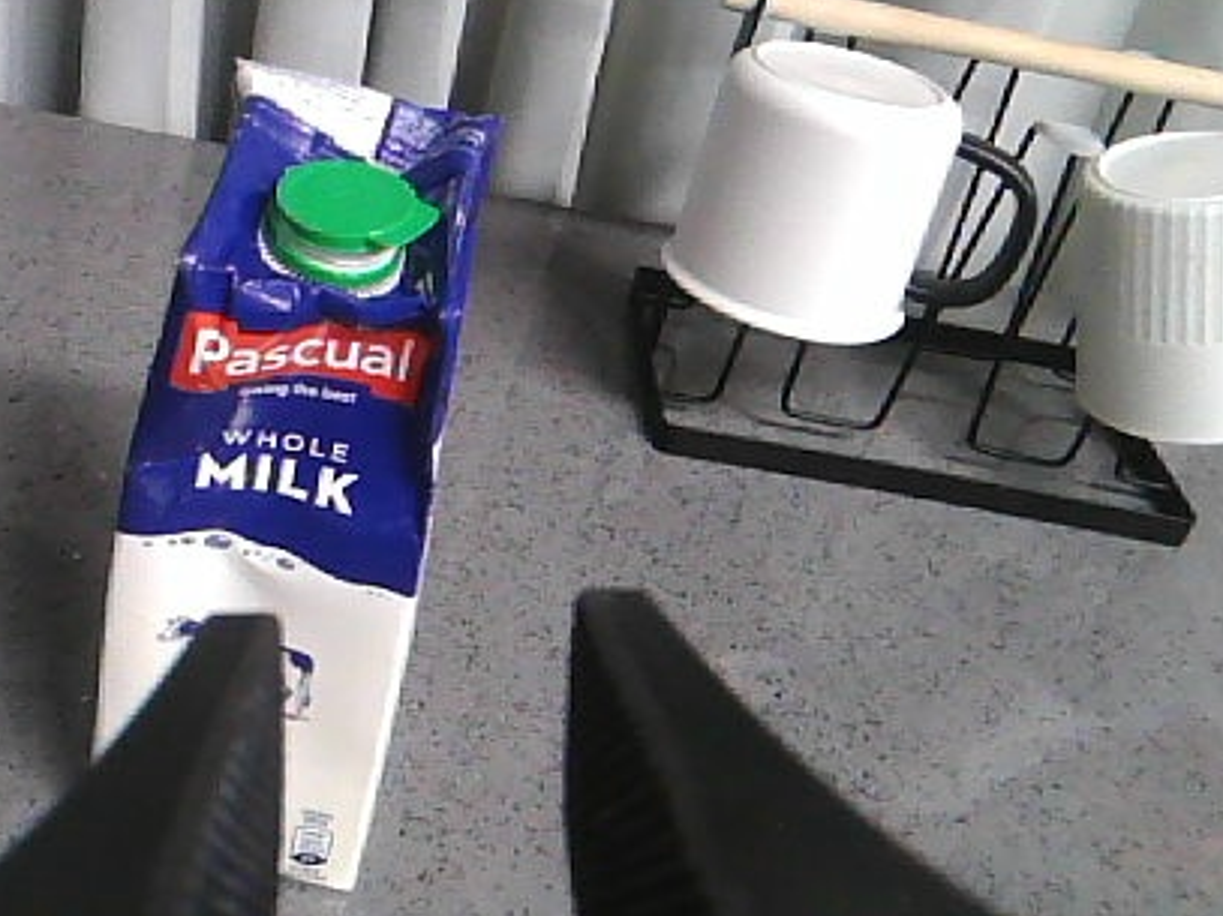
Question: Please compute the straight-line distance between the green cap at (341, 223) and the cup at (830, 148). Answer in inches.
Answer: 10.2 in

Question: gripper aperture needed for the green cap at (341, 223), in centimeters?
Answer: 3.1 cm

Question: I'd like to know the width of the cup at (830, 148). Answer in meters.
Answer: 0.125 m

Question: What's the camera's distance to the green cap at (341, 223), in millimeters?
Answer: 306 mm

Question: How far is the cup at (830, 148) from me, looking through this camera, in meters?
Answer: 0.513 m

